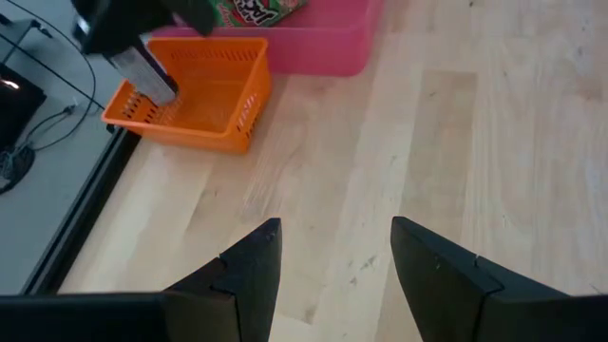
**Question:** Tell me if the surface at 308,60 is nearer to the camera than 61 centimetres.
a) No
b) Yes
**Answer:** b

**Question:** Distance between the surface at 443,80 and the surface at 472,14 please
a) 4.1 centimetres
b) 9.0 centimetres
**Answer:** b

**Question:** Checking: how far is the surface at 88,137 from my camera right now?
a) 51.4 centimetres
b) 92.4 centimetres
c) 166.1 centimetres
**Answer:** c

